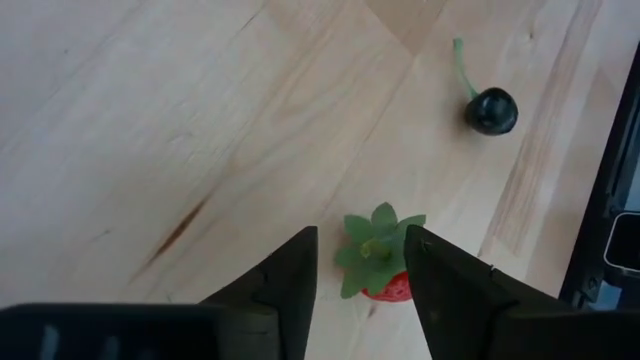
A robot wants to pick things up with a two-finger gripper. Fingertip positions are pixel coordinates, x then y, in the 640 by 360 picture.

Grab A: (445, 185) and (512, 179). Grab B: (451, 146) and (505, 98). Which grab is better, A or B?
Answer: B

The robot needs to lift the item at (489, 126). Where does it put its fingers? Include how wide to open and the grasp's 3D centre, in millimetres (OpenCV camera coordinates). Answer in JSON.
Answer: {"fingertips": [[449, 79], [500, 155]], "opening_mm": 55, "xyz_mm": [81, -34, 170]}

